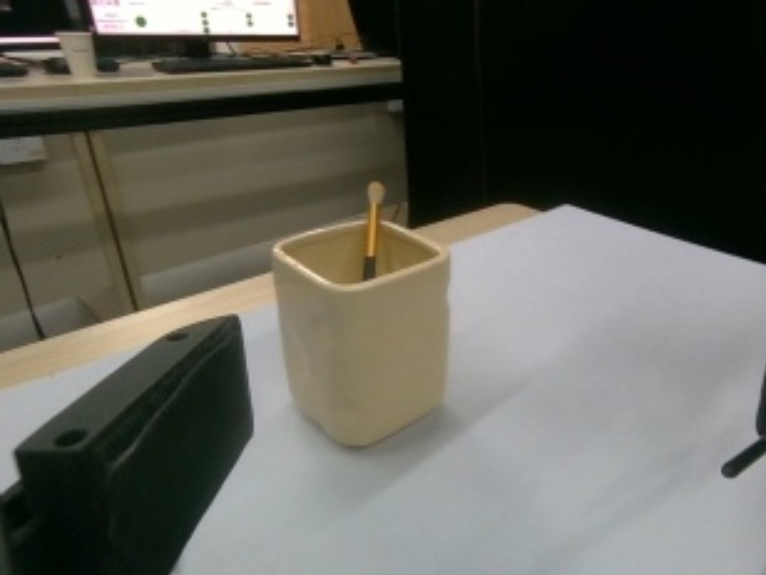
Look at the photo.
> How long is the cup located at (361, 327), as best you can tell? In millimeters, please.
Best guess, 136 millimeters.
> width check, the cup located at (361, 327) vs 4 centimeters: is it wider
Yes.
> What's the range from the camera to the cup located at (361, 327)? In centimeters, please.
Its depth is about 27.1 centimeters.
